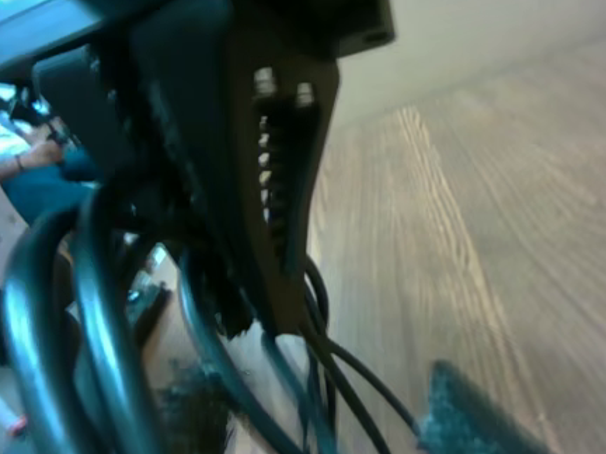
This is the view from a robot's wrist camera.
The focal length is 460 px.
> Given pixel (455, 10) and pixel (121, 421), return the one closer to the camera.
Pixel (121, 421).
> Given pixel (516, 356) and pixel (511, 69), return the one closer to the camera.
Pixel (516, 356).
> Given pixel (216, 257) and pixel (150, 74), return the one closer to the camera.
Pixel (150, 74).
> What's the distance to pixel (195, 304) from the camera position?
About 0.109 meters.
